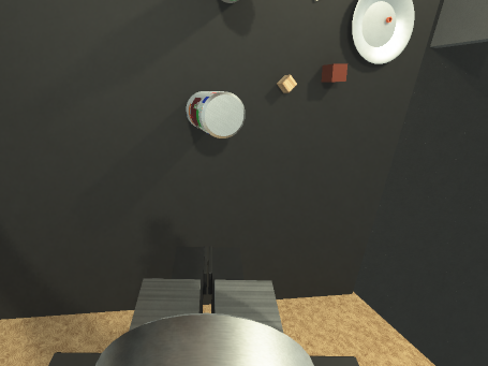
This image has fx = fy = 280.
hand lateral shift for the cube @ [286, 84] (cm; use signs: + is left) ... -14
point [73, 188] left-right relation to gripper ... left
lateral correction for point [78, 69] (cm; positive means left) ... 21
